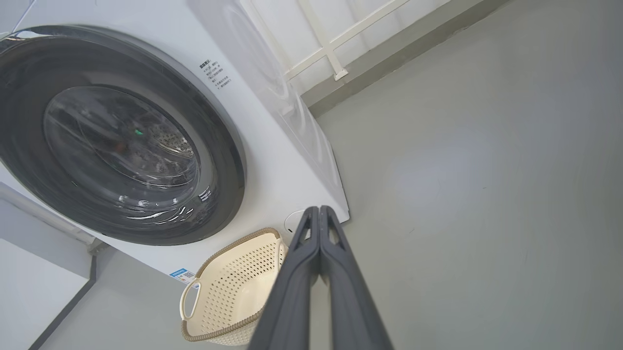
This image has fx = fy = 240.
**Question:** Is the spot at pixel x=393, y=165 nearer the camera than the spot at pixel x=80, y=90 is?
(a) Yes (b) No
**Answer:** (b)

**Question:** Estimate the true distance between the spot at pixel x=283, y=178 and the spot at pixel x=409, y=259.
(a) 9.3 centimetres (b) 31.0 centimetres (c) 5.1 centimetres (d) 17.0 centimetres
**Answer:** (b)

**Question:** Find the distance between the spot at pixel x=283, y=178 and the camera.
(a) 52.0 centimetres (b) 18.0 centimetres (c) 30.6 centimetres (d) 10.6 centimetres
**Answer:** (a)

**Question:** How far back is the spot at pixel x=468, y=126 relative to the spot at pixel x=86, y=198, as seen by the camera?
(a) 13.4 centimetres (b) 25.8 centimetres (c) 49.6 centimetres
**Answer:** (a)

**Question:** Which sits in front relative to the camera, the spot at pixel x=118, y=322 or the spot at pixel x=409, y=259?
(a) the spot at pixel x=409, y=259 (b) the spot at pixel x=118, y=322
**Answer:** (a)

